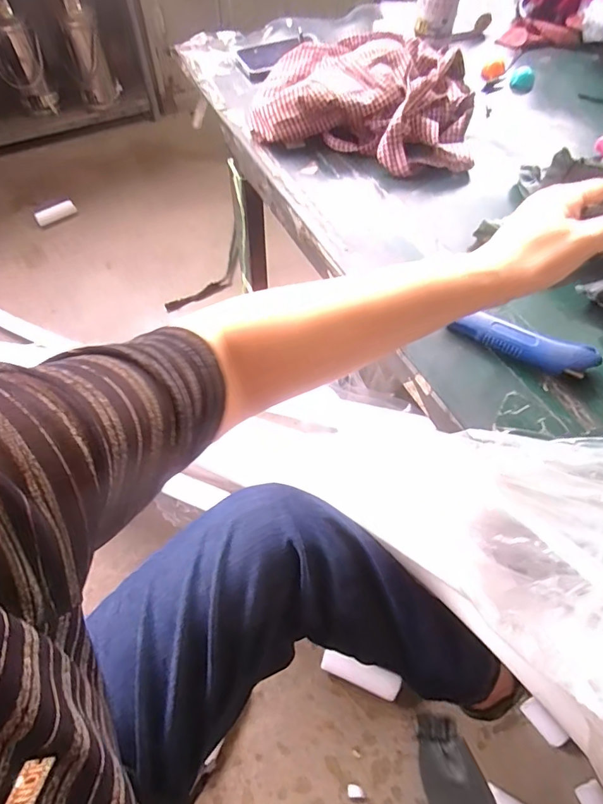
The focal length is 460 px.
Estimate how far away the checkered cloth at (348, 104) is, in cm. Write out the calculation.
Edges: (250, 108), (473, 162)
Actual span ~ 32.4 cm
Span in the image = sqrt((473 - 250)**2 + (162 - 108)**2) = 229 px
Distance from the camera = focal length * actual span / span in the image = 460 * 32.4 / 229 = 65.1 cm
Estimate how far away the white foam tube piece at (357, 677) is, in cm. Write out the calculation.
Edges: (322, 657), (400, 691)
Actual span ~ 16.7 cm
Span in the image = sqrt((400 - 322)**2 + (691 - 657)**2) = 85 px
Distance from the camera = focal length * actual span / span in the image = 460 * 16.7 / 85 = 90.4 cm
